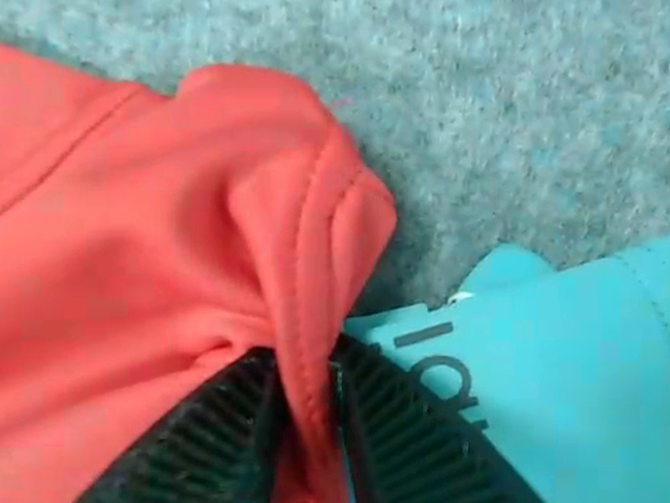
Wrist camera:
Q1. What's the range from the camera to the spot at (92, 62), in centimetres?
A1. ~13.0 centimetres

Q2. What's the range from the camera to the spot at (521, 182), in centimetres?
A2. ~13.4 centimetres

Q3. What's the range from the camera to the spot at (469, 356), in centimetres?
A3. ~11.8 centimetres

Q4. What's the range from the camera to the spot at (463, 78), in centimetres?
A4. ~13.0 centimetres

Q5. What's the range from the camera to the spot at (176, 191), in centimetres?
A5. ~11.8 centimetres

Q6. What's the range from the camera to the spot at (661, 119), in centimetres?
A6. ~13.2 centimetres

